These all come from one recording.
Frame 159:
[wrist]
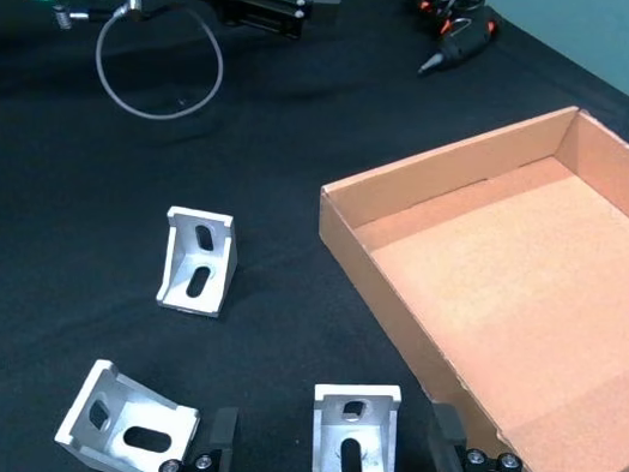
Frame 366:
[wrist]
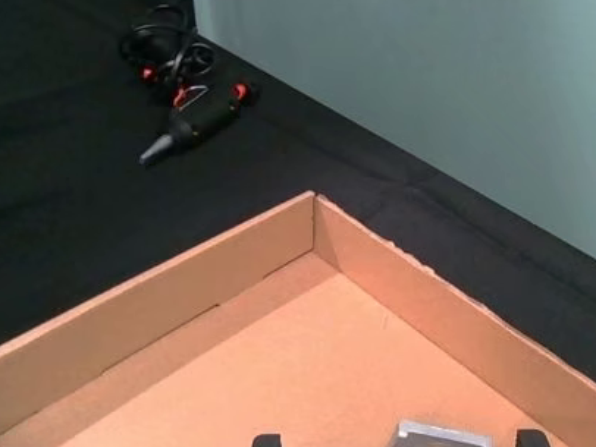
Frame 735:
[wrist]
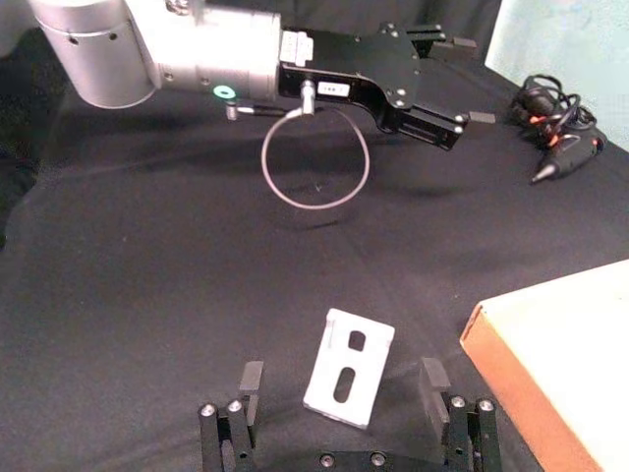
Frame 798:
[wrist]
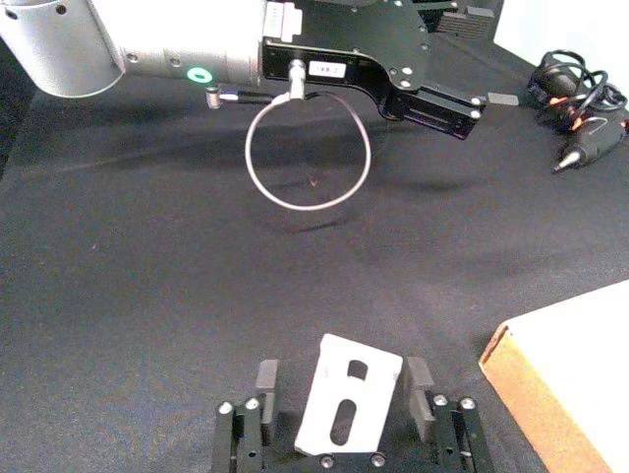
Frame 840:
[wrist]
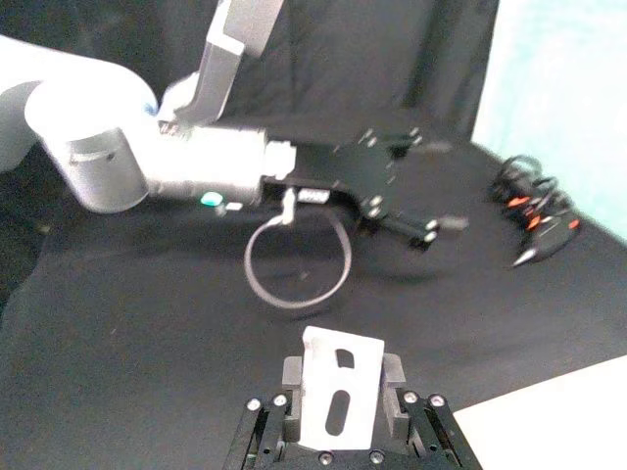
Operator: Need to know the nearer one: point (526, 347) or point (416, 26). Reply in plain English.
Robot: Point (526, 347) is nearer.
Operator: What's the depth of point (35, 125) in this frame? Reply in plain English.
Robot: Close to 23.6 cm.
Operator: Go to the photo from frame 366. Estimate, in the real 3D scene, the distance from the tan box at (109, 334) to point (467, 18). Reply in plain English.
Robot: Looks like 54.8 cm.
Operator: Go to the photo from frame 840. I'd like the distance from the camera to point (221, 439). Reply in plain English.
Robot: The camera is 24.0 cm from point (221, 439).
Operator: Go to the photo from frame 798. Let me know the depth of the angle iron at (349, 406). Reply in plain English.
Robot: Approximately 18.7 cm.
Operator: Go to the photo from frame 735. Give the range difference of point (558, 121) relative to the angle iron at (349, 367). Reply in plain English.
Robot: Close to 16.9 cm.
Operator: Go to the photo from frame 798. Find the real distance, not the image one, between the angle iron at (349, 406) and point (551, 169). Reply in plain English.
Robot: My estimate is 28.0 cm.
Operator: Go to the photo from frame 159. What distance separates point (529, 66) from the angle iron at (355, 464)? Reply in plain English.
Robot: Close to 40.1 cm.
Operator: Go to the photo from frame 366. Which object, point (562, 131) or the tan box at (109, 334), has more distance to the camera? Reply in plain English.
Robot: My answer is point (562, 131).
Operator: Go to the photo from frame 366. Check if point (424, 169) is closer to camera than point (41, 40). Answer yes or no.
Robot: Yes
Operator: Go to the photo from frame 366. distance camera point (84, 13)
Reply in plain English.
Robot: Close to 59.4 cm.
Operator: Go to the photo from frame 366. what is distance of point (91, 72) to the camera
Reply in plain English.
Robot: Approximately 49.8 cm.
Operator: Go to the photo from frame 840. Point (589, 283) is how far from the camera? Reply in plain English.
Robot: Its depth is about 36.6 cm.
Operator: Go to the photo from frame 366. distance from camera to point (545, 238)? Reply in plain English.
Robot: The camera is 34.5 cm from point (545, 238).
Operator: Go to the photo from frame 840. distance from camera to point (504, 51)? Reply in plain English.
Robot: Close to 86.9 cm.
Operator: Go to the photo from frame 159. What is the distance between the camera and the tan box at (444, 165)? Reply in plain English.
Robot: 30.4 cm or so.
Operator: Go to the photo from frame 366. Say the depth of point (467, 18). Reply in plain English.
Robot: About 64.3 cm from the camera.
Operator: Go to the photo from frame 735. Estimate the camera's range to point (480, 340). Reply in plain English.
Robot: Close to 21.8 cm.
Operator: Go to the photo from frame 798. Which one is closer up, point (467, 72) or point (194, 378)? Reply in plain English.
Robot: Looks like point (194, 378).
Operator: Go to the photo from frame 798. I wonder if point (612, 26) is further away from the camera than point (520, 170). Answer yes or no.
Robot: Yes
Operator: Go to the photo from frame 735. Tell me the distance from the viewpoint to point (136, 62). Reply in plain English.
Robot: I'd say 24.8 cm.
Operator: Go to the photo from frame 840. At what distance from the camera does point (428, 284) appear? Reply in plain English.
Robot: Approximately 35.8 cm.
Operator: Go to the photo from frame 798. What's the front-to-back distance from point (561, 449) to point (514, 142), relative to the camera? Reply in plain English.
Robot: 20.5 cm more distance.
